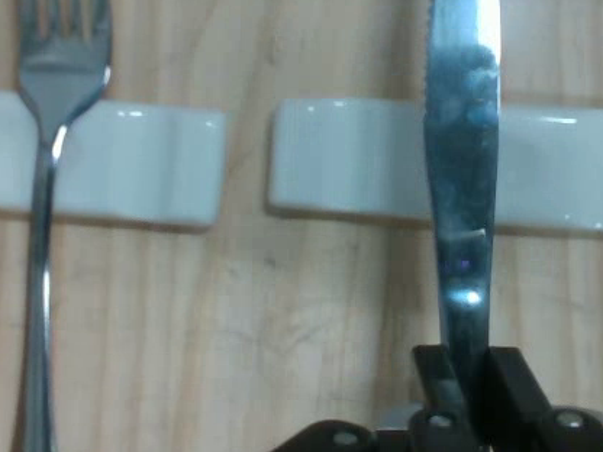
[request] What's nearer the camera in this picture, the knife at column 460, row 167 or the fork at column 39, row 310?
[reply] The knife.
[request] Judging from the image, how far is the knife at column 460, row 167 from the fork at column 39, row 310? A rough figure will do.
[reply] ~15 cm.
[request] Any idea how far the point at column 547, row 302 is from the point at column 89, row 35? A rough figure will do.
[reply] ~16 cm.
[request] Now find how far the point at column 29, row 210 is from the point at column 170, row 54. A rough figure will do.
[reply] ~6 cm.
